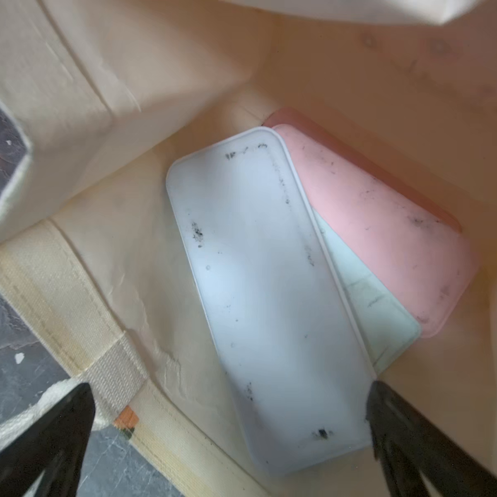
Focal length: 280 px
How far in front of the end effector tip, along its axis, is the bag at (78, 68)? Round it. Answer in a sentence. The forward offset of the bag at (78, 68) from the gripper's fingertips along the tool axis is 4 cm.
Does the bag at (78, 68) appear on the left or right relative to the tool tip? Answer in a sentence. Relative to the gripper, the bag at (78, 68) is on the left.
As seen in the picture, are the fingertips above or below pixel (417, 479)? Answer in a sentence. The fingertips appear above pixel (417, 479) in the picture.
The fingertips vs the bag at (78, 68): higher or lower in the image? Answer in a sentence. The fingertips are lower in the image.
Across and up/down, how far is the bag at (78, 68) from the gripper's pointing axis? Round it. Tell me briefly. Move the gripper 5 cm left and 9 cm up.
